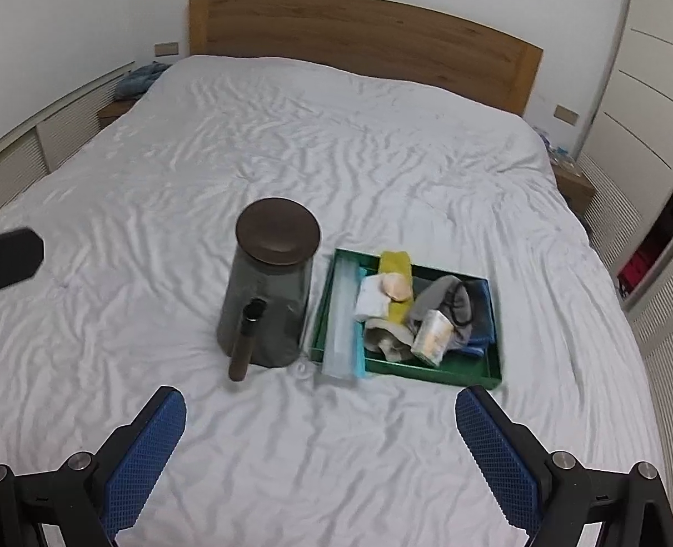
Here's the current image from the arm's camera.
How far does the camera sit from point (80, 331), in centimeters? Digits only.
48.6
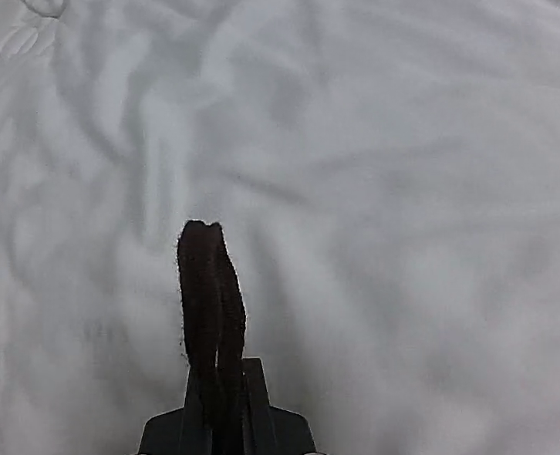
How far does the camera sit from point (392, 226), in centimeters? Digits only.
12.4
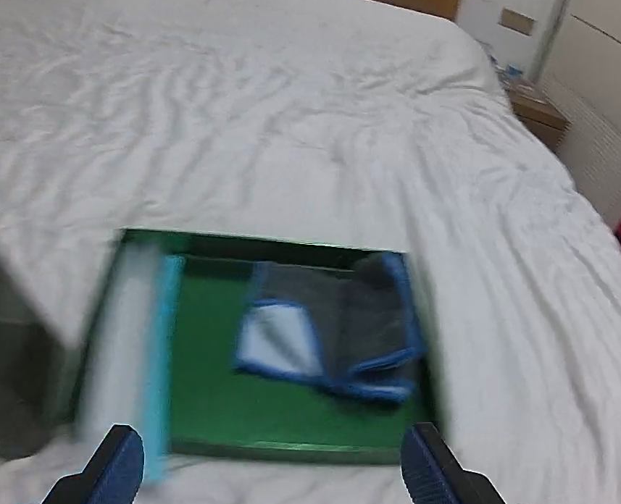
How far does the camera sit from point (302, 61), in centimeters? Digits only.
94.9
